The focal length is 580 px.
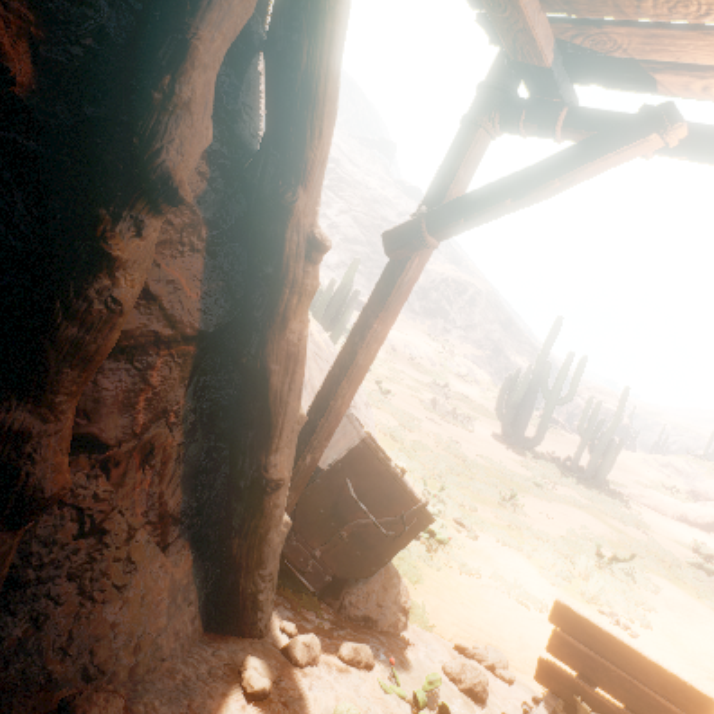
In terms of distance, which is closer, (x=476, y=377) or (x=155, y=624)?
(x=155, y=624)

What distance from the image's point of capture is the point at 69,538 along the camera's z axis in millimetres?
3004

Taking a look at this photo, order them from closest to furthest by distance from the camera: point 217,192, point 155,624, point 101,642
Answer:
point 217,192
point 101,642
point 155,624

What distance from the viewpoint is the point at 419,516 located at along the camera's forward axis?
17.2 feet

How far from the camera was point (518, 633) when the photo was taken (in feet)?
24.0

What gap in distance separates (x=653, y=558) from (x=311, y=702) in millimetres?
12945

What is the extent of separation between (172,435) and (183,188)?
1575mm

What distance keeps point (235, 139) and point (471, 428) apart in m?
21.6

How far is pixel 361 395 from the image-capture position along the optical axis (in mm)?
10477

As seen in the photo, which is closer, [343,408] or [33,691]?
[33,691]

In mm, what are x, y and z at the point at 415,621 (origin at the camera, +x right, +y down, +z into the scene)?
(551, 2409, 5750)

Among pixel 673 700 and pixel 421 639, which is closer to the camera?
pixel 673 700

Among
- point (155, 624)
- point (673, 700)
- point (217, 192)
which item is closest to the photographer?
point (217, 192)

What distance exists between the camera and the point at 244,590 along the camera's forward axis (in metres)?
3.99

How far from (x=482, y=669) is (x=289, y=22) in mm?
5470

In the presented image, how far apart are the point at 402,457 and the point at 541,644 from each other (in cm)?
571

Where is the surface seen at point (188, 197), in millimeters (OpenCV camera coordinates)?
(-675, -646, 2256)

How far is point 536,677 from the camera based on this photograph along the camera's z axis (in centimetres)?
495

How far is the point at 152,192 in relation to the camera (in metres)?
2.21

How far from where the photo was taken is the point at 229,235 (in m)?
3.08

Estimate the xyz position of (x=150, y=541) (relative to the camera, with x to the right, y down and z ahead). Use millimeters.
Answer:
(-1136, 992, 3375)

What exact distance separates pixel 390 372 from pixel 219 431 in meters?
26.5

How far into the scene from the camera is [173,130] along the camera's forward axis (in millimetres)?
2202
